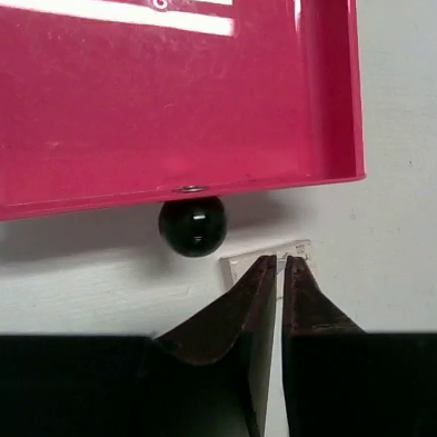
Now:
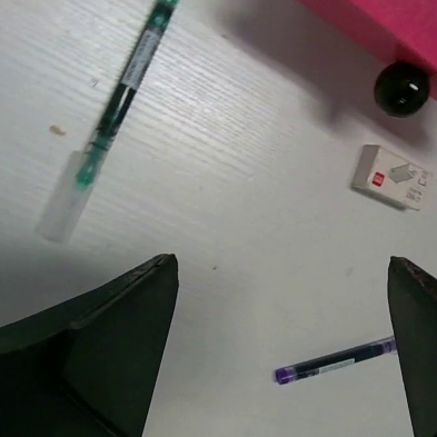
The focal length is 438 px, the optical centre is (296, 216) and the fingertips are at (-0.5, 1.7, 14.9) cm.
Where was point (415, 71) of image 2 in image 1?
[191, 203]
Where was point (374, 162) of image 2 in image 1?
[232, 272]
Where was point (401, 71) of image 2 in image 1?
[177, 210]
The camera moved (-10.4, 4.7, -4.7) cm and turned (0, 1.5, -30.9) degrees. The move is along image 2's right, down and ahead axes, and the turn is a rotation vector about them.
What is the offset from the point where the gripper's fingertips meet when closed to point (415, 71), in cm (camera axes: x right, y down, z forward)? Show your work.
In image 1: (191, 203)
Lens distortion: small
With the camera's turn undone = (191, 203) rotated by (0, -1.5, 30.9) degrees = (201, 147)
Shift in x = 201 − 415 = -214 px
Pixels from centre = 201 − 296 = -95 px
Depth = (focal length × move right − pixels from centre × move ahead) / shift = (438 × (-10.4) − (-95) × (-4.7)) / (-214) = (-4555.2 − 446.5) / (-214) = -5001.7 / (-214) = 23.4 cm
Right of the camera = (x − centre x) × depth / focal length = (415 − 296) × 23.4 / 438 = 6.4 cm
Down from the camera = (y − centre y) × depth / focal length = (71 − 216) × 23.4 / 438 = -7.7 cm
From the fingertips = (right, down, depth) − fingertips = (6.4, -7.7, 23.4) − (-0.5, 1.7, 14.9) = (6.9, -9.4, 8.5) cm
Between the fingers? no
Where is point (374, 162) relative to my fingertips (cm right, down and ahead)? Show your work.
In image 1: (232, 272)
Lens distortion: small
With the camera's turn undone = (232, 272) rotated by (0, -1.5, 30.9) degrees = (201, 228)
Shift in x = 201 − 374 = -173 px
Pixels from centre = 201 − 296 = -95 px
Depth = (focal length × move right − pixels from centre × move ahead) / shift = (438 × (-10.4) − (-95) × (-4.7)) / (-173) = (-4555.2 − 446.5) / (-173) = -5001.7 / (-173) = 28.9 cm
Right of the camera = (x − centre x) × depth / focal length = (374 − 296) × 28.9 / 438 = 5.1 cm
Down from the camera = (y − centre y) × depth / focal length = (162 − 216) × 28.9 / 438 = -3.6 cm
From the fingertips = (right, down, depth) − fingertips = (5.1, -3.6, 28.9) − (-0.5, 1.7, 14.9) = (5.6, -5.3, 14.0) cm
Between the fingers? no
